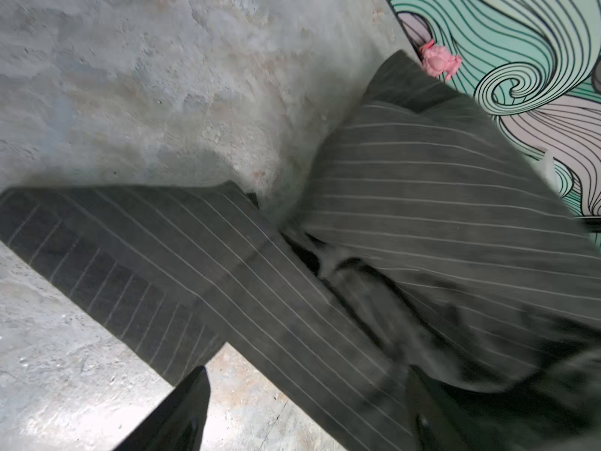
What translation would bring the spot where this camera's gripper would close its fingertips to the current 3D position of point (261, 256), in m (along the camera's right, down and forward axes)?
(-0.032, -0.030, 0.106)

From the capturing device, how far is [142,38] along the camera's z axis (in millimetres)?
184

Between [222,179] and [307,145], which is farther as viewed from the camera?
[307,145]

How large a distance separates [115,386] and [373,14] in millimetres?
462

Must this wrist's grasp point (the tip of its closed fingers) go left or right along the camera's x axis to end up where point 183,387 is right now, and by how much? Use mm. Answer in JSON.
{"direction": "left", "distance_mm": 38}

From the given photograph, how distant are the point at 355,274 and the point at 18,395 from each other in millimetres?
231

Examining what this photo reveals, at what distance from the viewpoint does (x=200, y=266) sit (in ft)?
0.595

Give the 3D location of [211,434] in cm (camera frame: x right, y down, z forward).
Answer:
(-7.5, 16.4, 21.2)

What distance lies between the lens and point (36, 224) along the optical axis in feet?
0.487

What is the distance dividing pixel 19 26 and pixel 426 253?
0.289 metres

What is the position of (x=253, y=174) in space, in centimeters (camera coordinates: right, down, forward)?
(-4.3, -4.3, 23.4)

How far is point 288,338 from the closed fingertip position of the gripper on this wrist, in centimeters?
11.7

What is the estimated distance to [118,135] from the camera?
0.575ft

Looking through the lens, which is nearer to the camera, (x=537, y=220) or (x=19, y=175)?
(x=19, y=175)

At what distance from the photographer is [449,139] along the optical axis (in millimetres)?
193

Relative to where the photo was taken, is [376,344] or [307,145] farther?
[307,145]

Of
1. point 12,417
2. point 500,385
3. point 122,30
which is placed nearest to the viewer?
point 12,417

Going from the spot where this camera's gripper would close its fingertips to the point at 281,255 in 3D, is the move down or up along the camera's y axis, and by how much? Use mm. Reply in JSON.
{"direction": "up", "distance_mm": 30}

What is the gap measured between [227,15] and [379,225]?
21.1 centimetres

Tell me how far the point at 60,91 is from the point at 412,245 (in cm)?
25.3

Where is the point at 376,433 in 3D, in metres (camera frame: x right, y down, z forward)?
(0.064, 0.163, 0.208)

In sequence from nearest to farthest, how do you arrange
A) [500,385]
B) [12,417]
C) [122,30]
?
[12,417] < [122,30] < [500,385]

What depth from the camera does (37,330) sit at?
0.152 metres

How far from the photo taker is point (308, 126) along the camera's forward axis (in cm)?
27.4

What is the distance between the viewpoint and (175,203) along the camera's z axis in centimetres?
17.7

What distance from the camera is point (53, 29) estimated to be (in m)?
0.157

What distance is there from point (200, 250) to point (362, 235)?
4.79 inches
